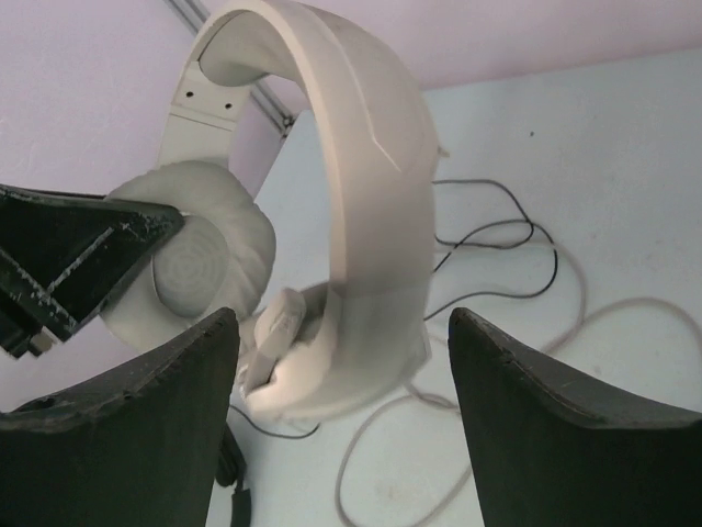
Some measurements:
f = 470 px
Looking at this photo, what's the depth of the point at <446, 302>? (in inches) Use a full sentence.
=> The estimated depth of the point at <446, 302> from the camera is 20.0 inches.
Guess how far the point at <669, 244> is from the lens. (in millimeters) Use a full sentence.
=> The z-distance from the camera to the point at <669, 244> is 423 millimeters.
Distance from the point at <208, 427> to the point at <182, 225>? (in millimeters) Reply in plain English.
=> Straight-line distance, the point at <182, 225> to the point at <208, 427>: 152 millimeters.
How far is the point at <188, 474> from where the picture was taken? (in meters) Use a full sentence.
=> In camera coordinates, the point at <188, 474> has a depth of 0.102 meters.
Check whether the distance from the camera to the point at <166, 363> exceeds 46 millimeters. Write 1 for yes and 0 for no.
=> 1
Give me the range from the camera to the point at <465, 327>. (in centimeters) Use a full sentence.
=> From the viewpoint of this photo, the point at <465, 327> is 13.0 centimeters away.
